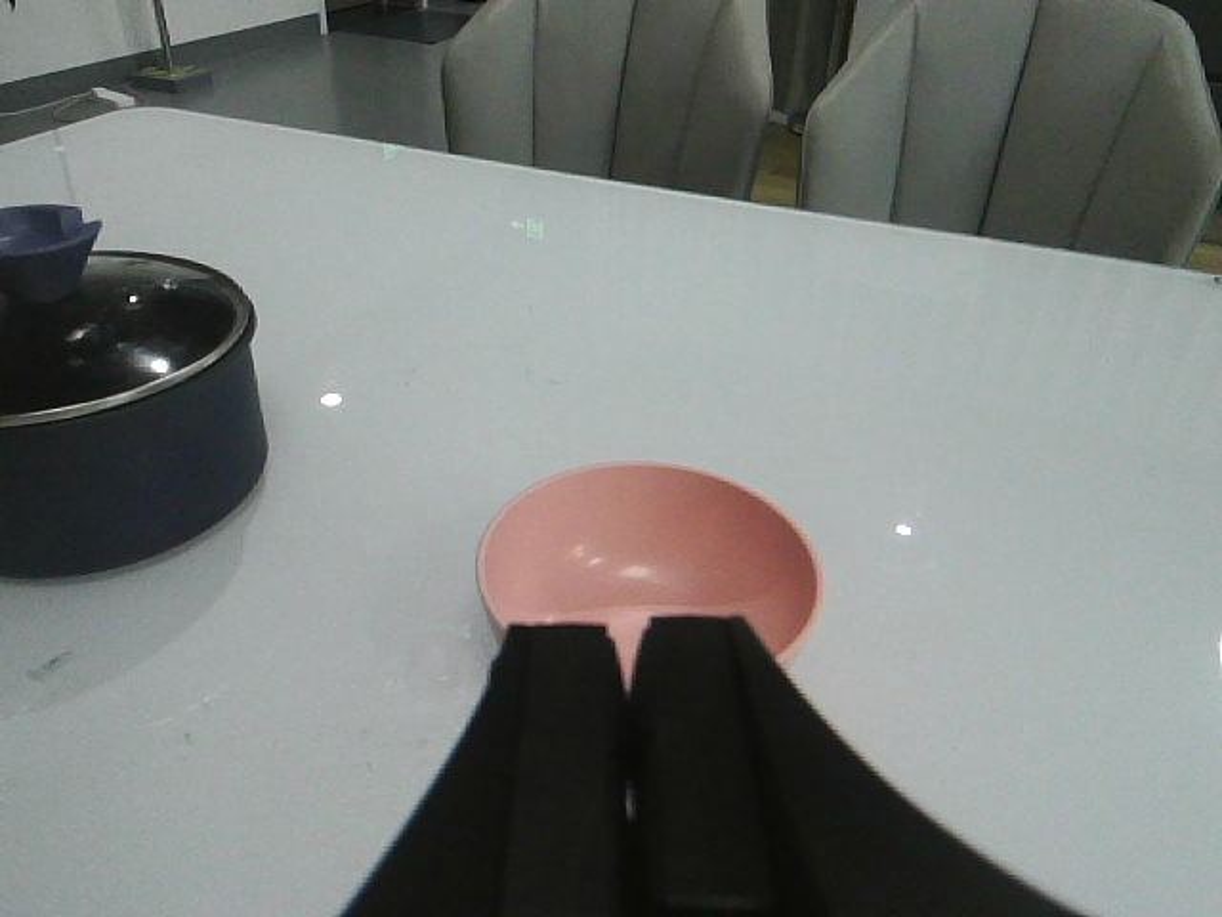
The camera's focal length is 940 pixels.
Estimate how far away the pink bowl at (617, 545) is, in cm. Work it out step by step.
True span ~ 13.1 cm
Edge pixels: (480, 584), (809, 552)
Span in pixels = sqrt((809 - 480)**2 + (584 - 552)**2) = 331 px
Distance = focal length * true span / span in pixels = 940 * 13.1 / 331 = 37.2 cm
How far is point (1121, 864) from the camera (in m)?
0.332
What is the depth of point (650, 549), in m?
0.416
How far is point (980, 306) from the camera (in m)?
0.716
